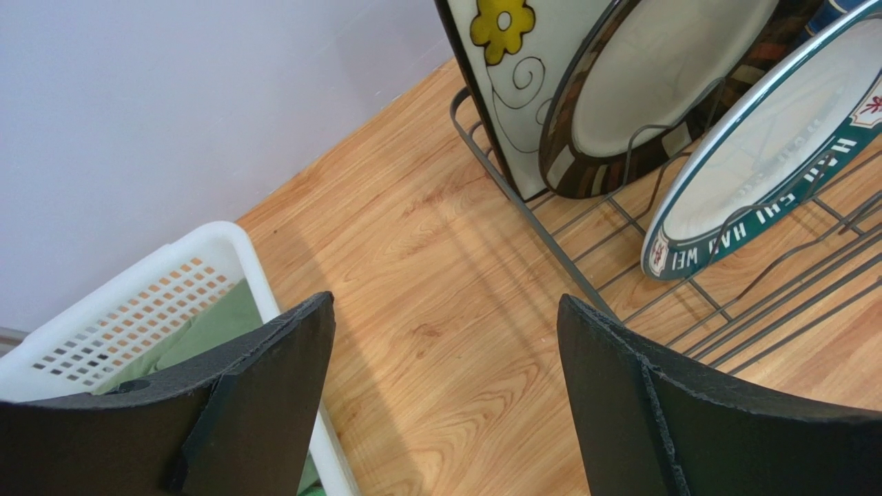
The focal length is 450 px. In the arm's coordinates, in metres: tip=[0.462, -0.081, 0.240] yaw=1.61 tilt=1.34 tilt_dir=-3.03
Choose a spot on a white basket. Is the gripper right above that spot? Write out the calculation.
White basket: at (69, 357)
Spot straight below the gripper: (531, 400)
Gap right in the picture: about -0.369 m
Gap up in the picture: about 0.031 m
Picture right, in the arm's axes = (cos(yaw), sin(yaw)) = (cos(1.61), sin(1.61)) = (-0.039, 0.999)
Picture up, in the arm's axes = (-sin(yaw), cos(yaw)) = (-0.999, -0.039)
Move = gap right * picture right + gap up * picture up = -0.369 * (-0.039, 0.999) + 0.031 * (-0.999, -0.039) = (-0.017, -0.370) m
Target = tip + move = (0.462, -0.081) + (-0.017, -0.370) = (0.445, -0.451) m
Length of the move = sqrt((-0.017)^2 + (-0.370)^2) = 0.370 m
Lined up (within 0.02 m)? 0.370 >= 0.02, so no
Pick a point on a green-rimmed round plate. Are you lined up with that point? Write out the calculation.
Green-rimmed round plate: at (803, 121)
Spot straight below the gripper: (531, 400)
Gap right in the picture: about 0.195 m
Gap up in the picture: about 0.151 m
Picture right, in the arm's axes = (cos(yaw), sin(yaw)) = (cos(1.61), sin(1.61)) = (-0.039, 0.999)
Picture up, in the arm's axes = (-sin(yaw), cos(yaw)) = (-0.999, -0.039)
Move = gap right * picture right + gap up * picture up = 0.195 * (-0.039, 0.999) + 0.151 * (-0.999, -0.039) = (-0.158, 0.189) m
Target = tip + move = (0.462, -0.081) + (-0.158, 0.189) = (0.304, 0.108) m
Length of the move = sqrt((-0.158)^2 + 0.189^2) = 0.246 m
Lined up (within 0.02 m)? 0.246 >= 0.02, so no
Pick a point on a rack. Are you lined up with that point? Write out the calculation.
Rack: at (825, 290)
Spot straight below the gripper: (531, 400)
Gap right in the picture: about 0.216 m
Gap up in the picture: about 0.070 m
Picture right, in the arm's axes = (cos(yaw), sin(yaw)) = (cos(1.61), sin(1.61)) = (-0.039, 0.999)
Picture up, in the arm's axes = (-sin(yaw), cos(yaw)) = (-0.999, -0.039)
Move = gap right * picture right + gap up * picture up = 0.216 * (-0.039, 0.999) + 0.070 * (-0.999, -0.039) = (-0.078, 0.213) m
Target = tip + move = (0.462, -0.081) + (-0.078, 0.213) = (0.384, 0.132) m
Length of the move = sqrt((-0.078)^2 + 0.213^2) = 0.227 m
Lined up (within 0.02 m)? 0.227 >= 0.02, so no
